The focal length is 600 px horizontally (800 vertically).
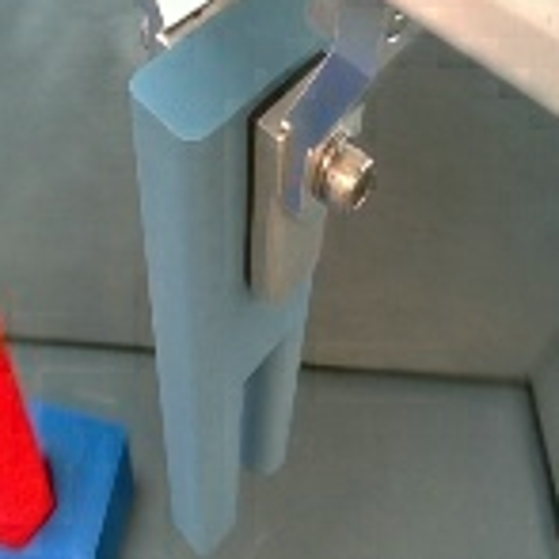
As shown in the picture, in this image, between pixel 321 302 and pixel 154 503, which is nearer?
pixel 154 503

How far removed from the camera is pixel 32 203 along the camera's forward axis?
364mm

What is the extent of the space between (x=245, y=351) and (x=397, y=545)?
0.695 feet

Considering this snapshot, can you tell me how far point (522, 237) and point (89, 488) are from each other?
0.929 feet

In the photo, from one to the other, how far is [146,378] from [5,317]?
9.7cm

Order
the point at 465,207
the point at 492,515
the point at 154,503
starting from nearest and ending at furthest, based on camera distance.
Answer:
the point at 154,503 < the point at 492,515 < the point at 465,207

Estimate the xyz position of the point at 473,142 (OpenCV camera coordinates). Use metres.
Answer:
(0.116, -0.061, 0.379)

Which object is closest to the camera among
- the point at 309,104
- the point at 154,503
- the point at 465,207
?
the point at 309,104

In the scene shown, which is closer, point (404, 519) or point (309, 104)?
point (309, 104)

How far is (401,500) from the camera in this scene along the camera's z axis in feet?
1.174

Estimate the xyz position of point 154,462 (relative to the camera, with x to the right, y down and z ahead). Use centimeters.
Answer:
(-7.6, 8.3, 35.0)

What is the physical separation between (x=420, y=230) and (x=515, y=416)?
0.364 ft

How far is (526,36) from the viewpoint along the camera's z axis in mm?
74

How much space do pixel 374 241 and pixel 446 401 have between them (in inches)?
3.65

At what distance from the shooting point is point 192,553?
32.5 cm

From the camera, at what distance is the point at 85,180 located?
365 millimetres

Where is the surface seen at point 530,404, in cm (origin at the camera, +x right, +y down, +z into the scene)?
(16.2, 6.2, 40.1)

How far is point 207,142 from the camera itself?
12.4cm

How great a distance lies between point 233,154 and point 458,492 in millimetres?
287

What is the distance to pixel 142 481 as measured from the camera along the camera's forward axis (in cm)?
34.3

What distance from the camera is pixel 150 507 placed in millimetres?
336

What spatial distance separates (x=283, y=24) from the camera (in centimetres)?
13.5

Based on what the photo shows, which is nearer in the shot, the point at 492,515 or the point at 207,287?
the point at 207,287
